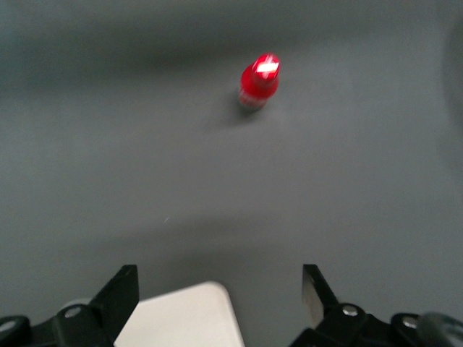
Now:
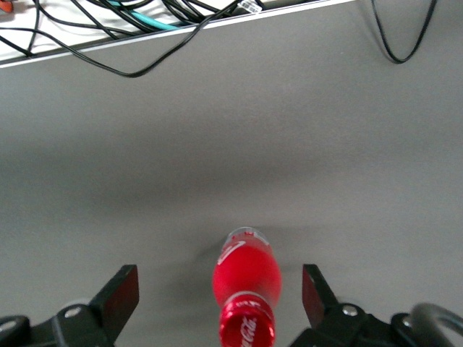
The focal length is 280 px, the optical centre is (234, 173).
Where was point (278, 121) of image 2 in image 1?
[274, 10]
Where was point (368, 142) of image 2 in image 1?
[332, 27]
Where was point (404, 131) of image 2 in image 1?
[356, 20]
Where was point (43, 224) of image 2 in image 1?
[113, 77]
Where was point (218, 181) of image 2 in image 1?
[233, 50]
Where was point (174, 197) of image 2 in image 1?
[204, 60]
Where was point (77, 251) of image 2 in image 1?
[138, 96]
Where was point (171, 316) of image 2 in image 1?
[201, 139]
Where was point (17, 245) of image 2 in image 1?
[96, 91]
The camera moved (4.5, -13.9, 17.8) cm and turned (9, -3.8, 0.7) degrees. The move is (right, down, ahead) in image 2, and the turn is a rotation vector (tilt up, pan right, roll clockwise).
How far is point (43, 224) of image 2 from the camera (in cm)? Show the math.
In image 1: (113, 77)
Lens distortion: small
Corrected for the turn = (113, 77) rotated by (-9, 3.8, -0.7) degrees = (138, 127)
Disparity in y = 127 − 224 = -97 px
Pixels from centre = 127 − 173 = -46 px
Depth = (focal length × move down − pixels from centre × move ahead) ÷ disparity = (280 × (-13.9) − (-46) × 17.8) ÷ (-97) = (-3892 − (-818.8)) ÷ (-97) = -3073.2 ÷ (-97) = 31.7 cm
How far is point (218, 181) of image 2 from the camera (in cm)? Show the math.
In image 1: (233, 50)
Lens distortion: small
Corrected for the turn = (233, 50) rotated by (-9, 3.8, -0.7) degrees = (250, 99)
Disparity in y = 99 − 181 = -82 px
Pixels from centre = 99 − 173 = -74 px
Depth = (focal length × move down − pixels from centre × move ahead) ÷ disparity = (280 × (-13.9) − (-74) × 17.8) ÷ (-82) = (-3892 − (-1317.2)) ÷ (-82) = -2574.8 ÷ (-82) = 31.4 cm
